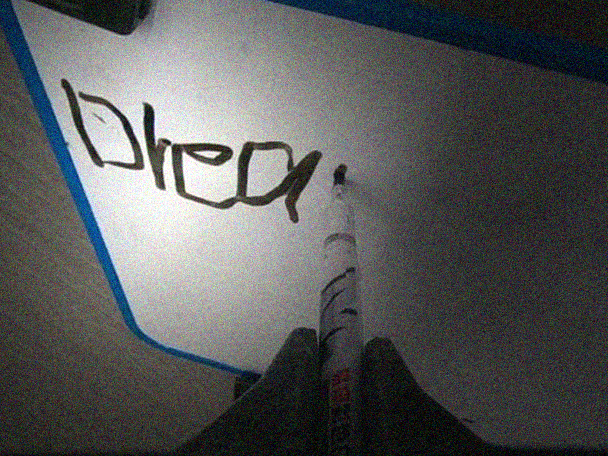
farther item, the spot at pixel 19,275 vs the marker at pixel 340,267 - The spot at pixel 19,275.
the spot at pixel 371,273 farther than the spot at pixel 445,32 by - 77mm.
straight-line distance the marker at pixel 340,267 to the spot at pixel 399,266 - 58mm.
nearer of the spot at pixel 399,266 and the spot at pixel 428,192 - The spot at pixel 428,192.
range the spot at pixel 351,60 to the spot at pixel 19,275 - 280mm.
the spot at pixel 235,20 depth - 151mm.
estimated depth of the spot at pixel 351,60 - 147mm.
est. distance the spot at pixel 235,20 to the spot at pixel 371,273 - 95mm.
